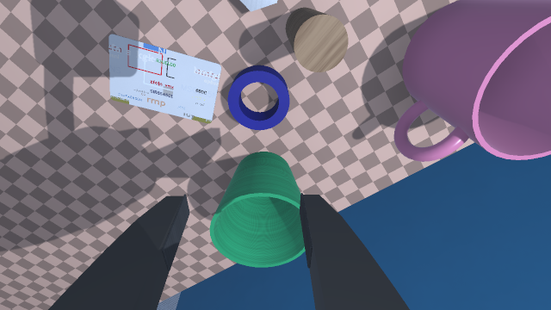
What's the camera's distance to the cylinder @ [317, 39]?
[A] 13.6cm
[B] 8.3cm
[C] 3.1cm
[D] 5.1cm
Answer:
A
How much is the distance from the spot at [384, 7] to the card @ [162, 79]?
[A] 9.4cm
[B] 18.1cm
Answer:
B
So how far is the mug @ [464, 70] from the cup @ [259, 218]?
[A] 40.8cm
[B] 19.7cm
[C] 9.5cm
[D] 84.5cm
Answer:
B
The mug @ [464, 70] — depth?
[A] 9.2cm
[B] 15.2cm
Answer:
B
How far does the camera sit from the card @ [162, 79]?
[A] 47.8cm
[B] 102.9cm
[C] 10.3cm
[D] 22.2cm
Answer:
D
depth from camera for the cup @ [259, 218]
[A] 26.2cm
[B] 48.9cm
Answer:
A
What's the camera's distance to the spot at [384, 7]?
[A] 12.5cm
[B] 4.9cm
[C] 7.8cm
[D] 20.0cm
Answer:
D
How far does the camera sit from the spot at [218, 149]?
[A] 54.2cm
[B] 25.8cm
Answer:
B
